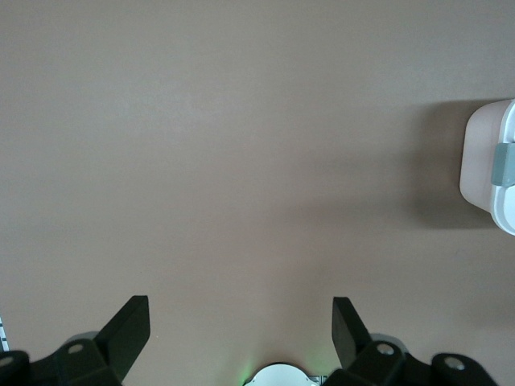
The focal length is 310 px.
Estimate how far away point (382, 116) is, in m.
0.605
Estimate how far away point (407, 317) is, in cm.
69.9
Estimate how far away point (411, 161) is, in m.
0.622
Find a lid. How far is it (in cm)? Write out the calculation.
Position in the image: (503, 170)
Edges: (502, 119), (502, 228)
Size in the image = 228 - 119 = 109 px
True size ~ 17.2 cm
Depth = focal length * true size / size in the image = 310 * 17.2 / 109 = 48.9 cm
